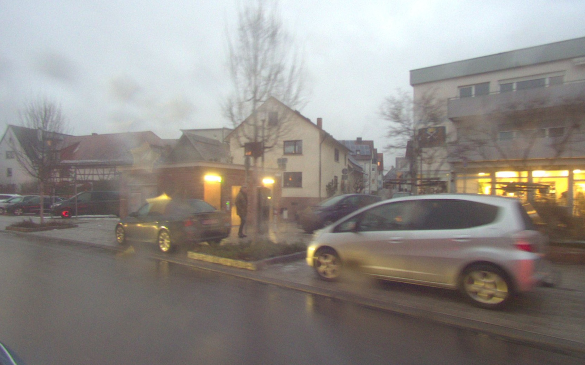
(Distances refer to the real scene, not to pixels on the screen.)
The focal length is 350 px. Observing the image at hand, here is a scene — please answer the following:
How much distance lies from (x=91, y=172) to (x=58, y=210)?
2816 centimetres

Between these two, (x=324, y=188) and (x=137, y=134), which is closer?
(x=324, y=188)

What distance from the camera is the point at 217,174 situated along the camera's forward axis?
16.4m

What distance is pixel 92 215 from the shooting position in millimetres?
24253

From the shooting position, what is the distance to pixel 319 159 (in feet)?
96.0

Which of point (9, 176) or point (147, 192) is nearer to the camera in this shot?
point (147, 192)

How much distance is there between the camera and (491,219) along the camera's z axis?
16.0ft

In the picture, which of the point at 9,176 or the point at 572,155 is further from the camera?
the point at 9,176

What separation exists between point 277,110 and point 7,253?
847 centimetres

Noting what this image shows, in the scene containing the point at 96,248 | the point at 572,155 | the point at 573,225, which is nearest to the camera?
the point at 573,225

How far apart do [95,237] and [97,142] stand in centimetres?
4542

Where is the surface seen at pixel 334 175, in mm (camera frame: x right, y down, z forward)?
(4126, -686, 34577)

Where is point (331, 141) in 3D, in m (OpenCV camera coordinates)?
(3.52, -3.64, 31.85)

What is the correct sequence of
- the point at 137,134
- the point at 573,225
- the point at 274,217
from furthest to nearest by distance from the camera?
the point at 137,134 > the point at 274,217 > the point at 573,225

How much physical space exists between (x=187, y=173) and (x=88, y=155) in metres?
42.3

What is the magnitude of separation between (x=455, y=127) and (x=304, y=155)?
1161 cm

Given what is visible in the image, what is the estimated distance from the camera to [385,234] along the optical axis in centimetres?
549

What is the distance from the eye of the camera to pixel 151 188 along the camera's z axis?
18.0 m

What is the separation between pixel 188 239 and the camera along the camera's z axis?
9.04 metres

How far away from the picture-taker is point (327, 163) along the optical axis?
31.7m

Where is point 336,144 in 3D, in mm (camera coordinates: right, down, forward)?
(4188, -3551, 33745)

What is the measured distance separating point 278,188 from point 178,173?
5923mm

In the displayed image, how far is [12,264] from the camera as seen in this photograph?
8.06 metres
